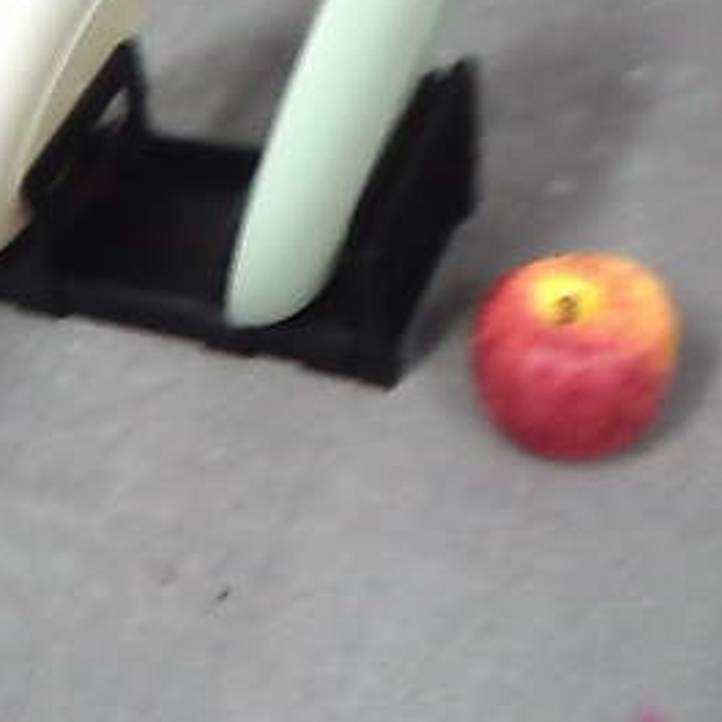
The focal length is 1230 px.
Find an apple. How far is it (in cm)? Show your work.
Pixel: (578, 326)
Edges: (575, 255), (575, 458)
Span in the image = 458 - 255 = 203 px
Actual span ≈ 7.4 cm
Depth = focal length * actual span / span in the image = 1230 * 7.4 / 203 = 44.8 cm
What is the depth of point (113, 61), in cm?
55.0
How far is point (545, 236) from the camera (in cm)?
54.3
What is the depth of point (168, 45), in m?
0.68
